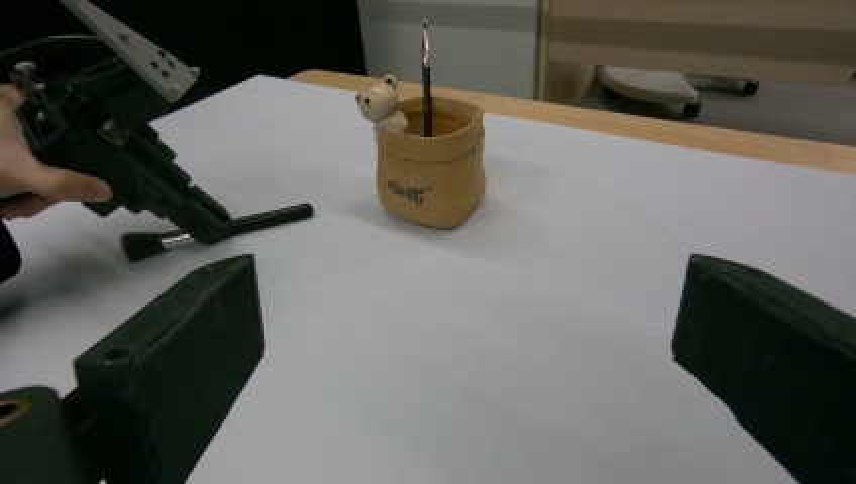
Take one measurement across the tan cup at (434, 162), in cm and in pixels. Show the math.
True size ~ 7.4 cm
Edge pixels: (378, 162), (481, 162)
Size in the image = 481 - 378 = 103 px
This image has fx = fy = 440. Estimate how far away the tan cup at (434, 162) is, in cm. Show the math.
Distance = focal length * true size / size in the image = 440 * 7.4 / 103 = 31.6 cm
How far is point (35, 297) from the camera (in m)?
0.32
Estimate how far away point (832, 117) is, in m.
1.60
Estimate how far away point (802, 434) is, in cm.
6.8
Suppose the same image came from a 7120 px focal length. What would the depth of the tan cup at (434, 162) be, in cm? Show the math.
Distance = focal length * true size / size in the image = 7120 * 7.4 / 103 = 511.5 cm
